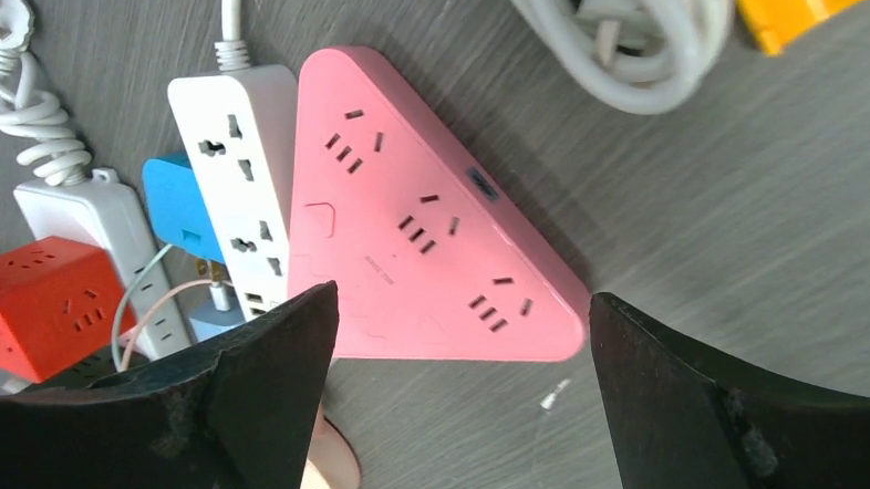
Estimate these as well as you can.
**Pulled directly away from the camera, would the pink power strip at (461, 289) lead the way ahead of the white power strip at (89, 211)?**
No.

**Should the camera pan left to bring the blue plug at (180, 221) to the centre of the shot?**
Yes.

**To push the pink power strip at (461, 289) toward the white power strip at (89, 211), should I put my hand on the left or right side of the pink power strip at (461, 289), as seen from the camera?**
Right.

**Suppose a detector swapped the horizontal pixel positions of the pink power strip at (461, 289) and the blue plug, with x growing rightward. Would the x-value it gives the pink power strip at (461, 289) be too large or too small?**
Too small.

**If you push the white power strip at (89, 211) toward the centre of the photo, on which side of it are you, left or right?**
Left.

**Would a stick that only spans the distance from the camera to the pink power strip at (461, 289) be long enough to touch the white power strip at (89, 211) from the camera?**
No.

